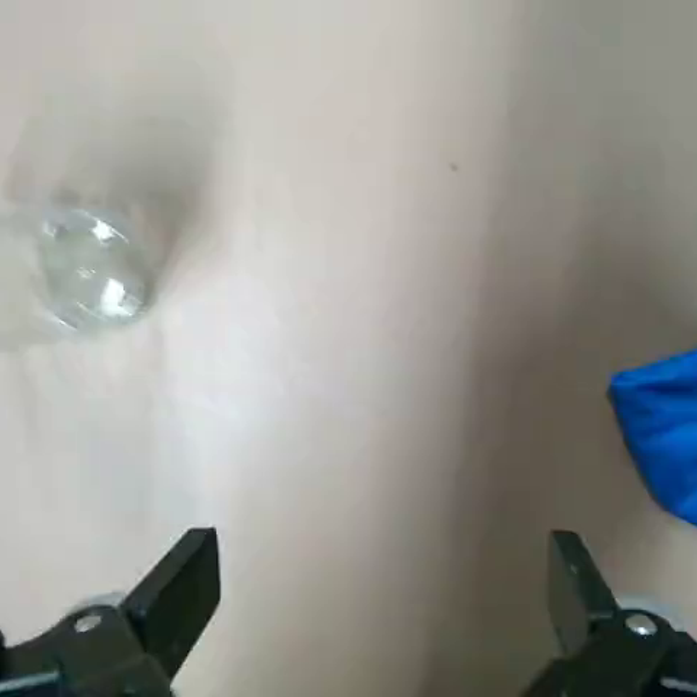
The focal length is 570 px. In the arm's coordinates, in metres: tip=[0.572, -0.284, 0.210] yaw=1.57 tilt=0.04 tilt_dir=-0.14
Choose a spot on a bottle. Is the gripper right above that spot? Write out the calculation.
Bottle: at (41, 275)
Where the gripper would land: (410, 381)
Offset right in the image ≈ -0.237 m
Offset up in the image ≈ 0.069 m
Image right, in the arm's axes = (cos(yaw), sin(yaw)) = (cos(1.57), sin(1.57)) = (0.001, 1.000)
Image up, in the arm's axes = (-sin(yaw), cos(yaw)) = (-1.000, 0.001)
Move = offset right × image right + offset up × image up = -0.237 × (0.001, 1.000) + 0.069 × (-1.000, 0.001) = (-0.069, -0.237) m
New position = tip + move = (0.572, -0.284) + (-0.069, -0.237) = (0.503, -0.521) m
Length of the move = √((-0.069)² + (-0.237)²) = 0.247 m
Lined up (within 0.02 m)? 0.247 ≥ 0.02, so no
